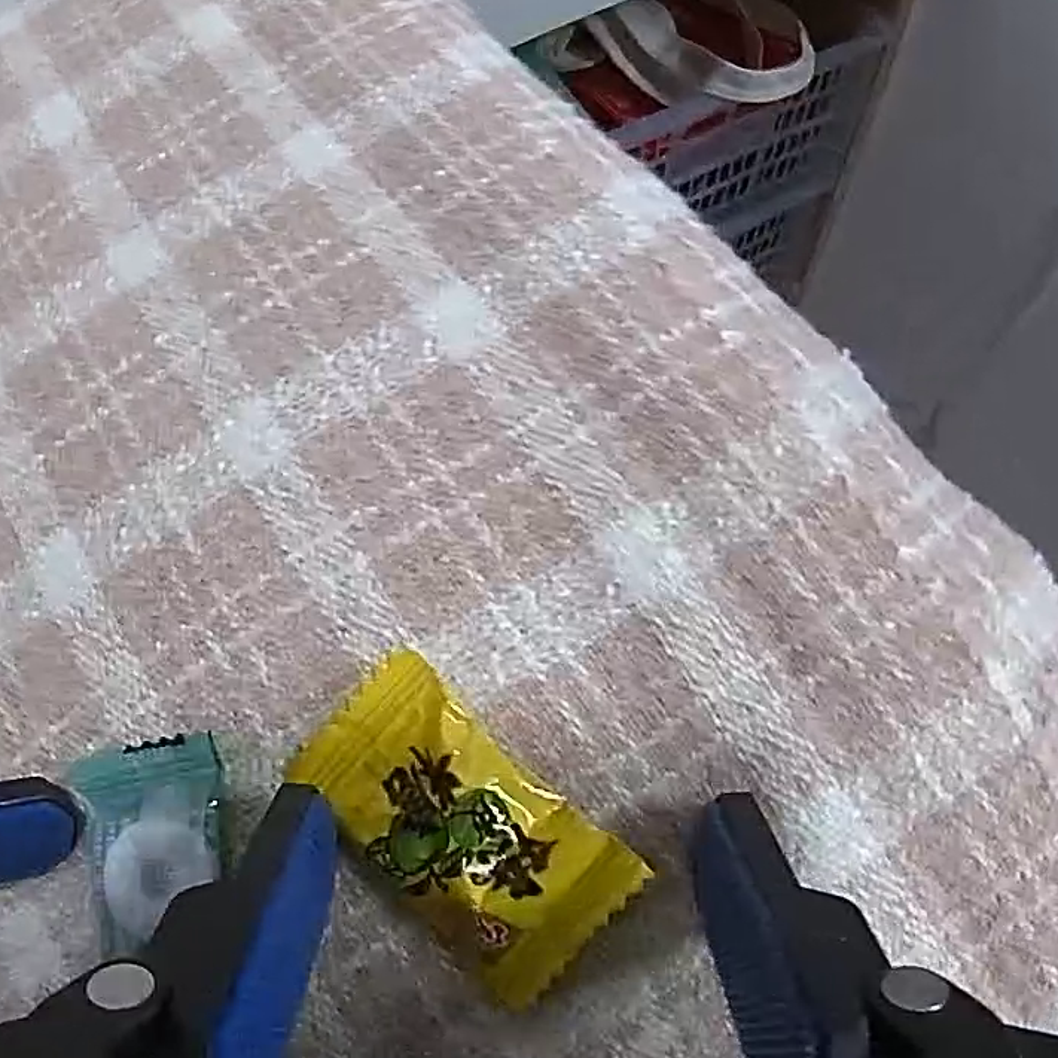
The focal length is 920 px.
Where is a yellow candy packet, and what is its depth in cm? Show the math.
Location: (485, 851)
Edges: (337, 710), (583, 944)
Span in the image = √((583 − 337)² + (944 − 710)²) = 340 px
Real span ≈ 4.6 cm
Depth = focal length × real span ÷ span in the image = 920 × 4.6 ÷ 340 = 12.4 cm
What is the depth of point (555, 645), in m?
0.13
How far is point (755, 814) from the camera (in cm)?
10.9
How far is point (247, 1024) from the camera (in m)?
0.08
